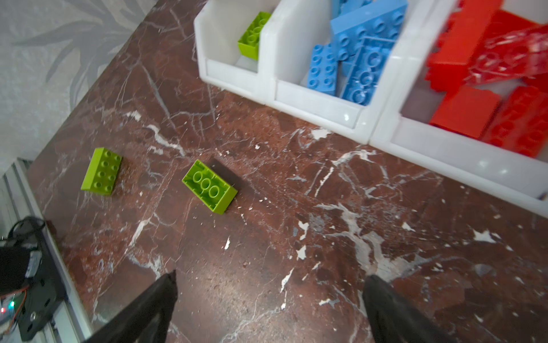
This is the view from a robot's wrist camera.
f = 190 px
The correct sideways move for the gripper to line up with the lime green lego at (204,182) is to the left.
Along the camera's depth axis, the blue lego at (377,19) relative to the lime green brick at (248,43) is closer.
camera-frame move from the lime green lego at (204,182) to the blue lego at (377,19): 17.7 cm right, 14.3 cm up and 5.4 cm back
In the image, the sideways direction toward the lime green brick at (248,43) for the gripper is left.
The vertical direction in the picture that takes the lime green brick at (248,43) to the lime green lego at (204,182) is down.
